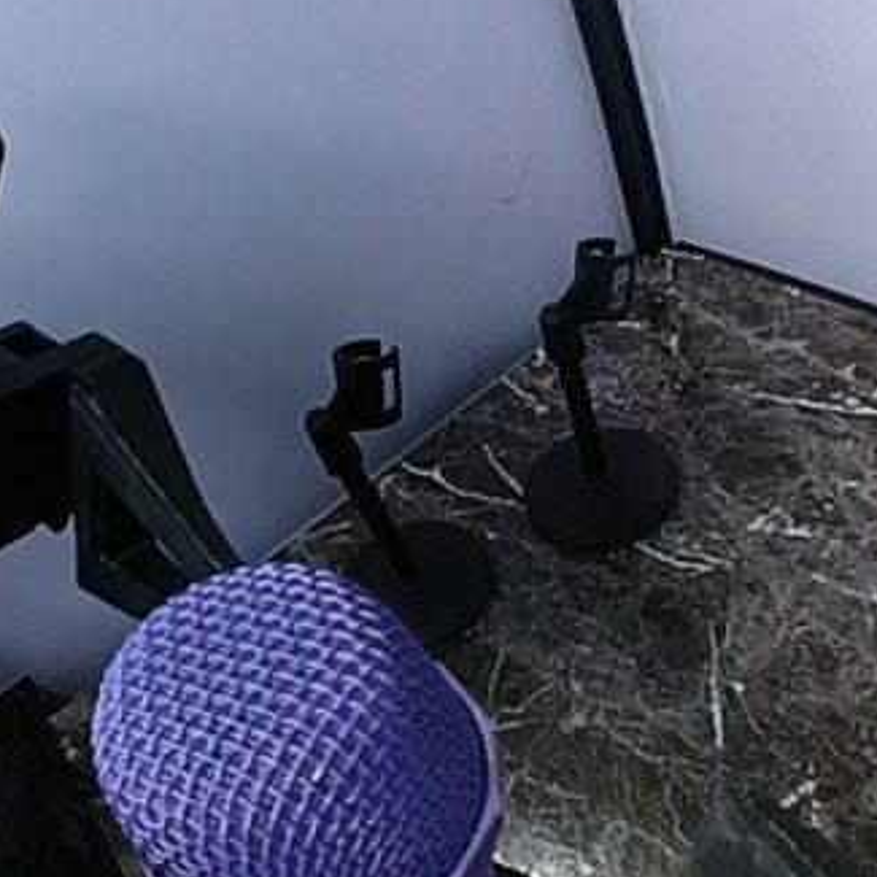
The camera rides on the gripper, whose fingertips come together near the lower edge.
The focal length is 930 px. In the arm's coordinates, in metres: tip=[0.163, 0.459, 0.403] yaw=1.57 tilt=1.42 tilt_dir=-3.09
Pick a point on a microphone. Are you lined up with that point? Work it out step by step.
Microphone: pixel (298, 773)
Going straight down, the gripper lands at: (315, 860)
Gap right in the picture ≈ 0.003 m
Gap up in the picture ≈ 0.005 m
Picture right, in the arm's axes = (cos(yaw), sin(yaw)) = (cos(1.57), sin(1.57)) = (0.001, 1.000)
Picture up, in the arm's axes = (-sin(yaw), cos(yaw)) = (-1.000, 0.001)
Move = gap right * picture right + gap up * picture up = 0.003 * (0.001, 1.000) + 0.005 * (-1.000, 0.001) = (-0.005, 0.003) m
Target = tip + move = (0.163, 0.459) + (-0.005, 0.003) = (0.158, 0.462) m
Distance to move = sqrt((-0.005)^2 + 0.003^2) = 0.006 m
Lined up (within 0.02 m)? 0.006 < 0.02, so yes
